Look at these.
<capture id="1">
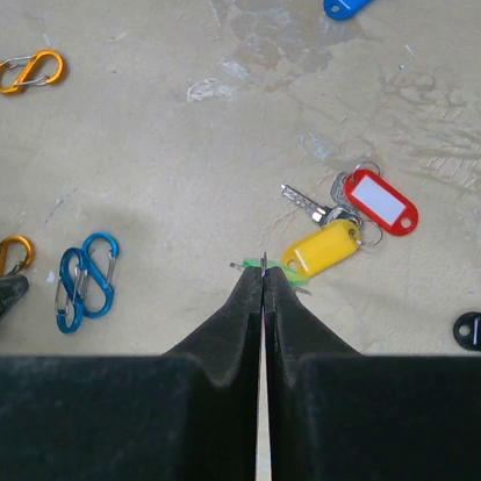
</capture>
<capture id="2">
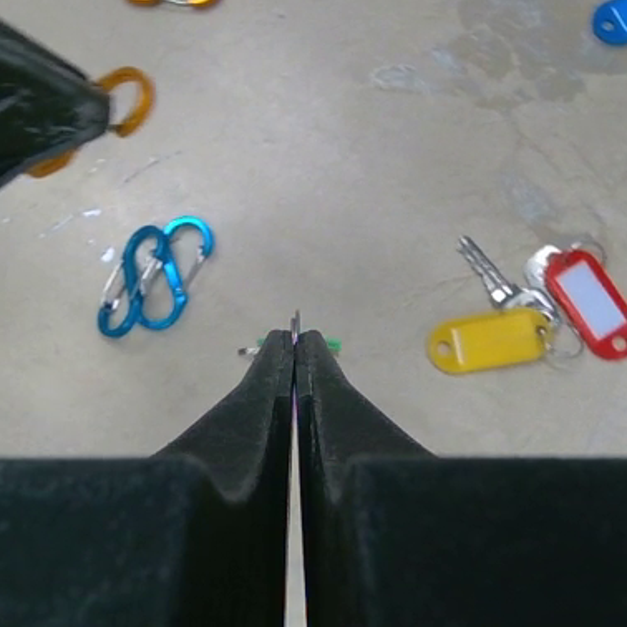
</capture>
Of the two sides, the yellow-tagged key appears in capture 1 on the right.
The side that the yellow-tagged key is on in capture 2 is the right.
